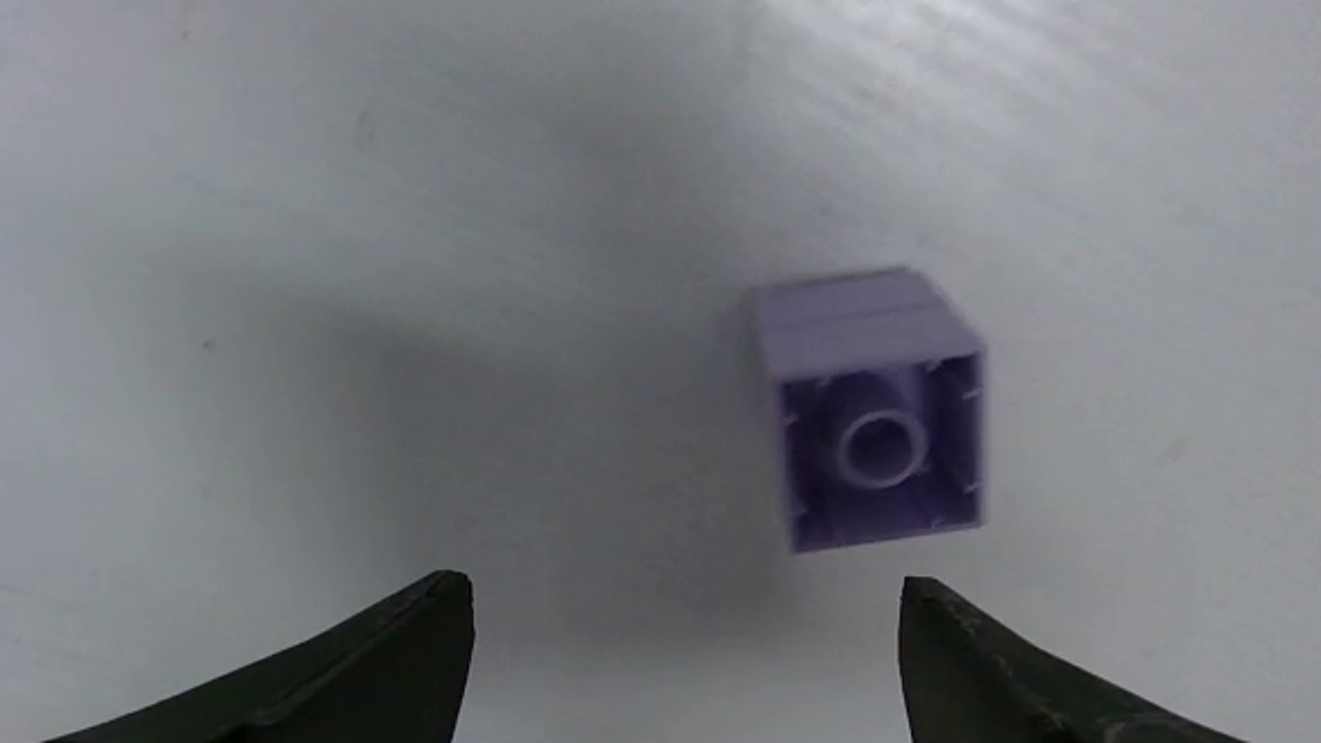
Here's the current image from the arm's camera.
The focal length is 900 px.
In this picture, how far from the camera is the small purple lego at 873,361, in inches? Depth: 5.1 inches.
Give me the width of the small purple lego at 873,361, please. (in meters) Somewhere near 0.030 meters.
